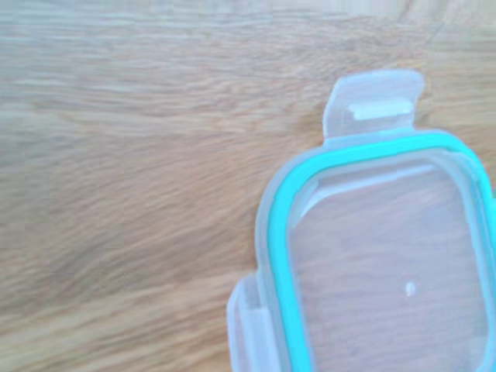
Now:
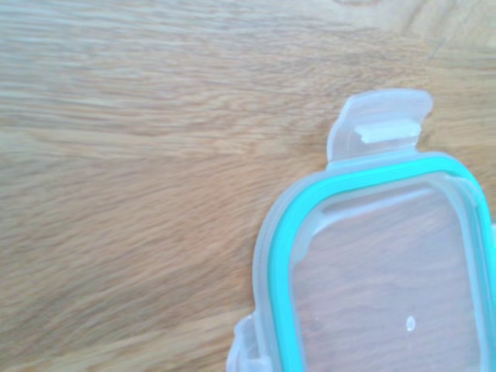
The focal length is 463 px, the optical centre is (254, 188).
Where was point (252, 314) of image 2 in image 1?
[255, 273]
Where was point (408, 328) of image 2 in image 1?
[408, 294]
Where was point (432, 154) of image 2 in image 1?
[431, 132]
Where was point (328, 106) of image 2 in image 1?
[326, 89]
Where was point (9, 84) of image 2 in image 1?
[42, 75]
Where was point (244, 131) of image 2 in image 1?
[246, 112]
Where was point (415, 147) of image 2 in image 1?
[412, 125]
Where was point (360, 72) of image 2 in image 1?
[357, 57]
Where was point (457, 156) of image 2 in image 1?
[458, 134]
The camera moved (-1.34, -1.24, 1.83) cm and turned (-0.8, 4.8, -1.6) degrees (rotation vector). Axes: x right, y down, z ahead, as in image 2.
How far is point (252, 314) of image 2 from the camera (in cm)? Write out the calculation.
Match in image 1: (255, 273)
Lens distortion: small
Without the rotation = (255, 273) rotated by (0.8, -4.8, 1.6) degrees = (214, 266)
Shift in y = 266 - 314 = -48 px
Pixels from centre = 266 - 188 = 78 px
Depth = (focal length * move down - pixels from centre * move ahead) / shift = (463 * (-1.24) - 78 * 1.83) / (-48) = (-574.12 - 142.74) / (-48) = -716.86 / (-48) = 14.9 cm
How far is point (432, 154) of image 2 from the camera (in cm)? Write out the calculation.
Match in image 1: (431, 132)
Lens distortion: small
Without the rotation = (431, 132) rotated by (0.8, -4.8, 1.6) degrees = (390, 131)
Shift in x = 390 - 432 = -42 px
Pixels from centre = 390 - 254 = 136 px
Depth = (focal length * move right - pixels from centre * move ahead) / shift = (463 * (-1.34) - 136 * 1.83) / (-42) = (-620.42 - 248.88) / (-42) = -869.3 / (-42) = 20.7 cm
